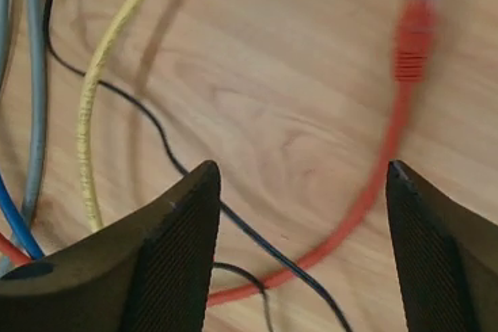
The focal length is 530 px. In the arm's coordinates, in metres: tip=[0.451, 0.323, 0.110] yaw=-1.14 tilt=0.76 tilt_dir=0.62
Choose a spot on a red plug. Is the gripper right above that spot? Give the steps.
Red plug: at (414, 37)
Going straight down, the gripper lands at: (339, 125)
Gap right in the image ≈ 0.031 m
Gap up in the image ≈ 0.039 m
Image right, in the arm's axes = (cos(yaw), sin(yaw)) = (cos(-1.14), sin(-1.14)) = (0.418, -0.909)
Image up, in the arm's axes = (-sin(yaw), cos(yaw)) = (0.909, 0.418)
Move = gap right × image right + gap up × image up = 0.031 × (0.418, -0.909) + 0.039 × (0.909, 0.418) = (0.048, -0.012) m
New position = tip + move = (0.451, 0.323) + (0.048, -0.012) = (0.499, 0.311) m
Distance to move = √(0.048² + (-0.012)²) = 0.049 m
Lined up (within 0.02 m)? 0.049 ≥ 0.02, so no
